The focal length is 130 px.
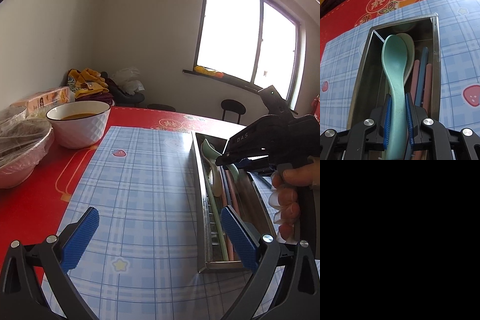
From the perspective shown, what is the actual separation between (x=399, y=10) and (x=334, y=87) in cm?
19.5

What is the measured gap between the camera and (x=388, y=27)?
15.8 cm

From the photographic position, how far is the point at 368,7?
27.3cm

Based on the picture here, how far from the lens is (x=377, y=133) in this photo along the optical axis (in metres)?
0.077

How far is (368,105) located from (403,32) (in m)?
0.104

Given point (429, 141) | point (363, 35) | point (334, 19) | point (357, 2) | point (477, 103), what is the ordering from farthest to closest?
1. point (334, 19)
2. point (357, 2)
3. point (363, 35)
4. point (477, 103)
5. point (429, 141)

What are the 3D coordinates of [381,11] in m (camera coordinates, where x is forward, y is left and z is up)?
(0.240, 0.039, 0.145)

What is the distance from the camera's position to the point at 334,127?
7.40 inches

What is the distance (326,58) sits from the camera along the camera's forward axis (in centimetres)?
27.1

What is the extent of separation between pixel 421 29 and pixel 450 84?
7.5 cm

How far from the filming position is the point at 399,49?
0.151 meters

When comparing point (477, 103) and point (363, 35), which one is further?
point (363, 35)

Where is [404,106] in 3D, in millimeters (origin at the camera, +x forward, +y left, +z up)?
(115, -4, -25)

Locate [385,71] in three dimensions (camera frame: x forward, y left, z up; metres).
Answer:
(0.129, 0.015, 0.009)

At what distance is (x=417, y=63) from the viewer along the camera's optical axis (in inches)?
6.09

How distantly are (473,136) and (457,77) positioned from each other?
0.275 ft

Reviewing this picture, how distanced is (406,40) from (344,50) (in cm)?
15.5

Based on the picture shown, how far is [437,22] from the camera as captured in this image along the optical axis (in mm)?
122

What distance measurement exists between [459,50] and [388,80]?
0.312 ft

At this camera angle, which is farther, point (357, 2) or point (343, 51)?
point (357, 2)

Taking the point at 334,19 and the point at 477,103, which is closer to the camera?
the point at 477,103

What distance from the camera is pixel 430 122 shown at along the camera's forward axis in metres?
0.080

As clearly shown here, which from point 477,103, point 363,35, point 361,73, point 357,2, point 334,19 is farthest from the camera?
point 334,19
